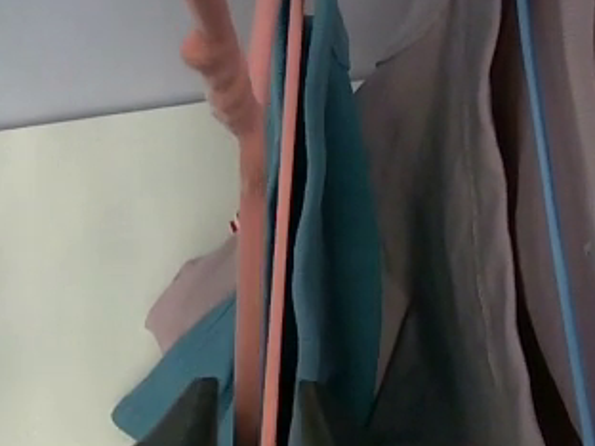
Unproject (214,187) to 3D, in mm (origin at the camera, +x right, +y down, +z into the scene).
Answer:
(-64, -26, 578)

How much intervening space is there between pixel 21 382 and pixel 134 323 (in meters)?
0.09

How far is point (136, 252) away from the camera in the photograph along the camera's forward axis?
1.836 feet

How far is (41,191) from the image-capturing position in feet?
1.89

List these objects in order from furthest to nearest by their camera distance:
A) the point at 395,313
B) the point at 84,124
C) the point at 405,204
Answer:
the point at 84,124 → the point at 395,313 → the point at 405,204

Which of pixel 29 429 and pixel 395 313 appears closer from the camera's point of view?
pixel 395 313

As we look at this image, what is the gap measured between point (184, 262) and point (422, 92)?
0.27m

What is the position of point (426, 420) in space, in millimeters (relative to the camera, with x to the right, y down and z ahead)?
(68, 104, 389)

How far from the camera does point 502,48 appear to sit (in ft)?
0.87

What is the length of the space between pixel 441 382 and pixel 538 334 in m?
0.14

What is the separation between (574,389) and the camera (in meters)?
0.21

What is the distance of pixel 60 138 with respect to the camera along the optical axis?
23.38 inches

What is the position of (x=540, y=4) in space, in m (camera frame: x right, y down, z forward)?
(0.073, -0.065, 0.234)

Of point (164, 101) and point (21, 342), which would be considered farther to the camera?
point (164, 101)

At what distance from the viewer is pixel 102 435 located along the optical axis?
0.51m

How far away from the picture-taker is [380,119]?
386mm

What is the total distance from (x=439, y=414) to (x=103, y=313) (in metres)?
0.28

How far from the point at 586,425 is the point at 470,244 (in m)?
0.10

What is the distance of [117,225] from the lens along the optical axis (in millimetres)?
567

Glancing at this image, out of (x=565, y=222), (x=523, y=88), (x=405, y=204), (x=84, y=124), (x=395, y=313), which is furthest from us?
(x=84, y=124)

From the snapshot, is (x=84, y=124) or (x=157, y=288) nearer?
(x=157, y=288)

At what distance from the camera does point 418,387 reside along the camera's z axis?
42.2 centimetres

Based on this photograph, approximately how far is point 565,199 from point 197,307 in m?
0.33
